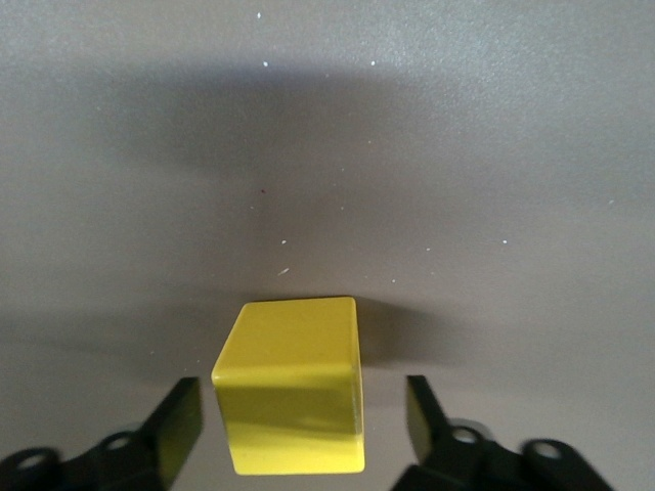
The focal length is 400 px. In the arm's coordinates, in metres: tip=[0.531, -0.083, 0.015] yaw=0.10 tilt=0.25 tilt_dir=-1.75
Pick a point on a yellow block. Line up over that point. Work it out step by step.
Yellow block: at (288, 368)
Going straight down, the gripper lands at: (304, 391)
Offset right in the picture ≈ -0.003 m
Offset up in the picture ≈ 0.023 m
Picture right, in the arm's axes = (cos(yaw), sin(yaw)) = (cos(0.10), sin(0.10)) = (0.995, 0.100)
Picture up, in the arm's axes = (-sin(yaw), cos(yaw)) = (-0.100, 0.995)
Move = offset right * picture right + offset up * picture up = -0.003 * (0.995, 0.100) + 0.023 * (-0.100, 0.995) = (-0.005, 0.023) m
Target = tip + move = (0.531, -0.083) + (-0.005, 0.023) = (0.526, -0.060) m
Distance to move = sqrt((-0.005)^2 + 0.023^2) = 0.024 m
Lined up before moving (within 0.02 m)? 0.024 >= 0.02, so no
